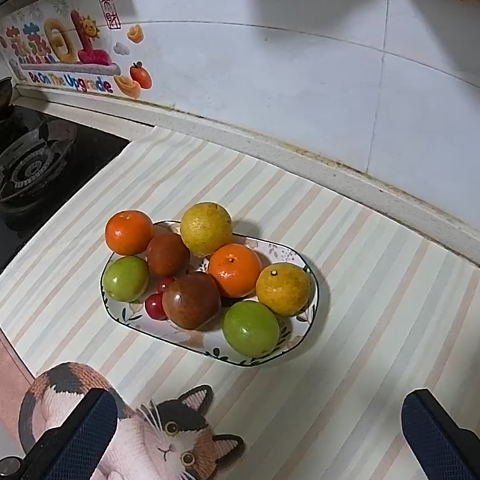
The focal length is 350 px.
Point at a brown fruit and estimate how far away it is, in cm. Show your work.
Position in the image: (192, 302)
Edges: (168, 318), (215, 283)
Apparent span = √((215 − 168)² + (318 − 283)²) = 59 px
Actual span ≈ 6.2 cm
Distance = focal length × actual span ÷ apparent span = 350 × 6.2 ÷ 59 = 36.8 cm
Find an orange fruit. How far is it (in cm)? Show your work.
Position in the image: (233, 266)
Edges: (221, 247), (252, 291)
Apparent span = √((252 − 221)² + (291 − 247)²) = 54 px
Actual span ≈ 6.1 cm
Distance = focal length × actual span ÷ apparent span = 350 × 6.1 ÷ 54 = 39.5 cm
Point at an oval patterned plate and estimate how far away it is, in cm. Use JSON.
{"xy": [208, 341], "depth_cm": 38.8}
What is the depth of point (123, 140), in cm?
60.9
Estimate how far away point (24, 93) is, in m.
0.852
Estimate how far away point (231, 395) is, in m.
0.369
